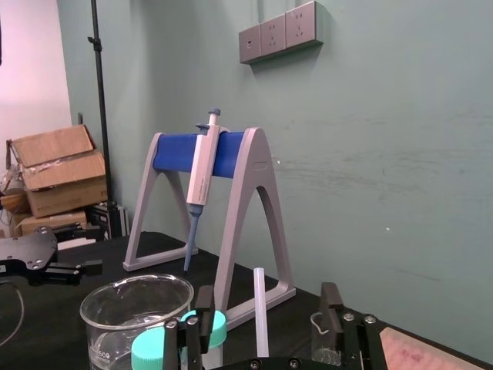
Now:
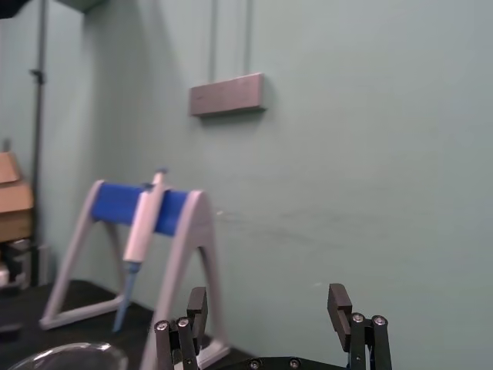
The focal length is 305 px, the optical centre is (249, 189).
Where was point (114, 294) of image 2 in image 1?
[183, 243]
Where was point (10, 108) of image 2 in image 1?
[78, 83]
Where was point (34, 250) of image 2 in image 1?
[111, 209]
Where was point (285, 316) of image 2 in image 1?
[352, 263]
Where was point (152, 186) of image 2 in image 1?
[207, 128]
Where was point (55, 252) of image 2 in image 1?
[131, 211]
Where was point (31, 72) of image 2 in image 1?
[88, 39]
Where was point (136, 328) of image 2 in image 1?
[205, 271]
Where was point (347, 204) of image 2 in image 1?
[421, 139]
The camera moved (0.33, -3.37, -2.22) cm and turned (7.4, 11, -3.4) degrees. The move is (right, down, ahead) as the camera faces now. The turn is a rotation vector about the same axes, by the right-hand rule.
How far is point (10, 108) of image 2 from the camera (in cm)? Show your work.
Same point in image 1: (78, 83)
Lens distortion: small
With the camera's turn undone = (78, 83) rotated by (-7.4, -11, 3.4) degrees = (7, 102)
Parallax in y = 102 - 108 = -6 px, too small to triangulate
Depth ≈ 200.8 cm
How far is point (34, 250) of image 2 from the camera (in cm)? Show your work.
Same point in image 1: (111, 209)
Lens distortion: small
With the camera's turn undone = (111, 209) rotated by (-7.4, -11, 3.4) degrees = (27, 243)
Parallax in x = 27 - 34 = -7 px, too small to triangulate
Depth ≈ 109.3 cm
